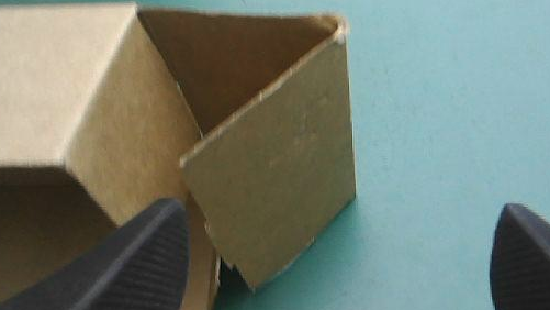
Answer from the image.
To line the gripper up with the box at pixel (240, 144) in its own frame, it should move 4.5cm left and 3.8cm down.
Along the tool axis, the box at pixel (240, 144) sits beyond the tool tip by 12.8cm.
